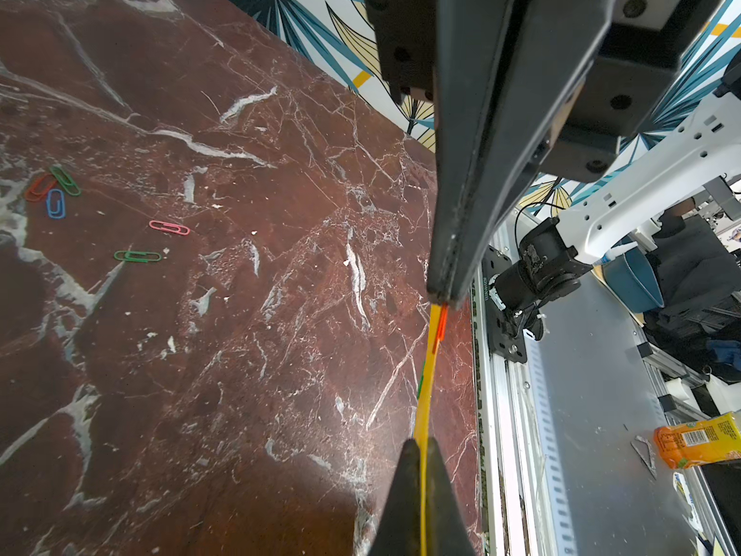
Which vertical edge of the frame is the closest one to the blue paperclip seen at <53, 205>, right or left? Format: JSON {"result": "left"}
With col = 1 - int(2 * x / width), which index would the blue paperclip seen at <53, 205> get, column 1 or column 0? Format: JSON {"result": "column 1"}
